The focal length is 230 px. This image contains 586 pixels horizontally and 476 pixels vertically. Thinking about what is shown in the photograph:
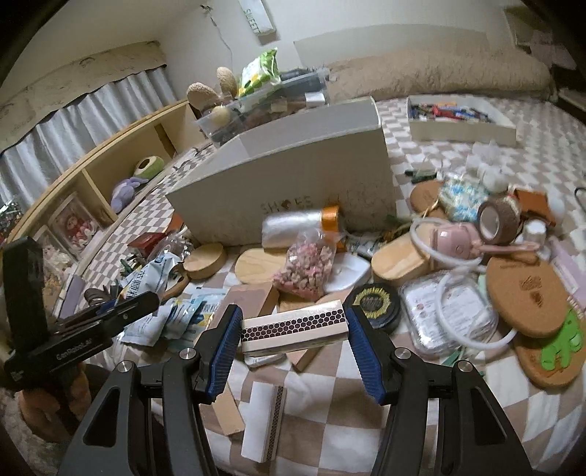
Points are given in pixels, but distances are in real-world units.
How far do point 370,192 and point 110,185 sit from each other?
1.119 metres

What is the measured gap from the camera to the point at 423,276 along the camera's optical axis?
0.182 meters

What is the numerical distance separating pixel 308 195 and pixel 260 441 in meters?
0.233

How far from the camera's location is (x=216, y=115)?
0.471 m

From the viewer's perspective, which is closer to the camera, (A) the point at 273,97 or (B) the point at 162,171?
(A) the point at 273,97

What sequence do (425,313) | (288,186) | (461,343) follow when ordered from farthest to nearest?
(288,186)
(425,313)
(461,343)

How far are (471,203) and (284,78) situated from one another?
0.522 m

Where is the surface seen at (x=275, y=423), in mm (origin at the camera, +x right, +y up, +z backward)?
(-14, -127, -131)

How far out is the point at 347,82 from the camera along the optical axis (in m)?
0.787

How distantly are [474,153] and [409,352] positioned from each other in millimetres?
301

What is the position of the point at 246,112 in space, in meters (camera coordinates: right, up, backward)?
(-0.123, 0.350, -0.484)

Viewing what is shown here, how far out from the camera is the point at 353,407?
5.07 inches

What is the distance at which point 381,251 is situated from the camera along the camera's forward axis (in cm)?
20.3

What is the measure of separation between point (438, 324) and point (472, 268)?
6.2cm

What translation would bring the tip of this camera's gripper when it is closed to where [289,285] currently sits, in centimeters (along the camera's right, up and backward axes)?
(-0.7, 0.4, -8.5)

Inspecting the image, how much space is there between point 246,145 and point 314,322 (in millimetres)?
482

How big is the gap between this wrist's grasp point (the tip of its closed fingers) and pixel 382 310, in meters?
0.078

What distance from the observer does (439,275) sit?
6.86 inches

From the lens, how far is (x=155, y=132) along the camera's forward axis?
1005mm

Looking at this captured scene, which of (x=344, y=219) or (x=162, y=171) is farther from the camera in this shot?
(x=162, y=171)

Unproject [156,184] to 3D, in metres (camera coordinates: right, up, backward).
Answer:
(-0.597, 0.288, -0.811)

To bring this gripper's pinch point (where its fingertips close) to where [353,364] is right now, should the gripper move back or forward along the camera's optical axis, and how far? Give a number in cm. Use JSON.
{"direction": "forward", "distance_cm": 2.6}

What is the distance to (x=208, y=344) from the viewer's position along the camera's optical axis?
0.081 meters

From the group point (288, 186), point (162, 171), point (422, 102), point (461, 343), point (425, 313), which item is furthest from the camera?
point (162, 171)

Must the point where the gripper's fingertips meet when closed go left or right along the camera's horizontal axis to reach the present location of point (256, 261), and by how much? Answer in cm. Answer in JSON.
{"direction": "left", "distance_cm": 4.4}

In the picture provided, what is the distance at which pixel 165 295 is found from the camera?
27.8 centimetres
